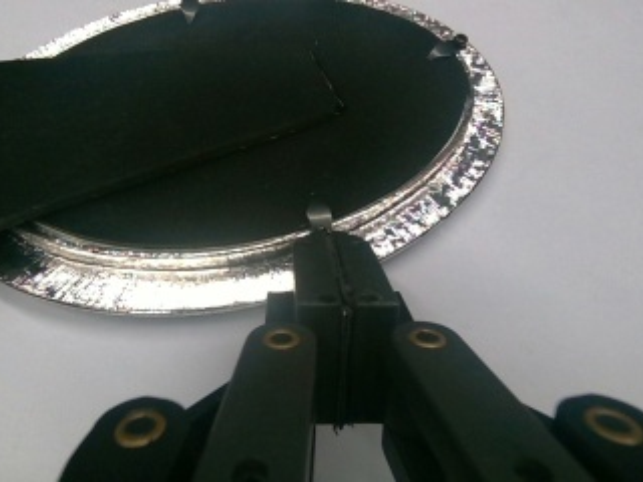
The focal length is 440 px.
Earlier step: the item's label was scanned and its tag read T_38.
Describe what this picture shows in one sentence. A black robot gripper is at the edge of an oval, silver-rimmed frame that lies with its black back and stand facing up.
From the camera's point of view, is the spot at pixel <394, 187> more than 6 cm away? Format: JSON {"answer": true}
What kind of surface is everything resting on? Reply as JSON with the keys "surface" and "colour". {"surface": "plain, smooth surface", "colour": "white or light grey"}
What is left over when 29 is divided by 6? The remainder is 5.
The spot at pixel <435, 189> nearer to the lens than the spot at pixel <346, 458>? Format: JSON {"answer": false}
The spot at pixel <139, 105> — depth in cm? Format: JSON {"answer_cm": 12.7}
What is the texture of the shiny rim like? Rippled, hammered-looking metallic
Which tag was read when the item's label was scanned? The tag that was read was T_38.
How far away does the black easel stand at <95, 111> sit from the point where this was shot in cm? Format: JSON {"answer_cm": 12.3}
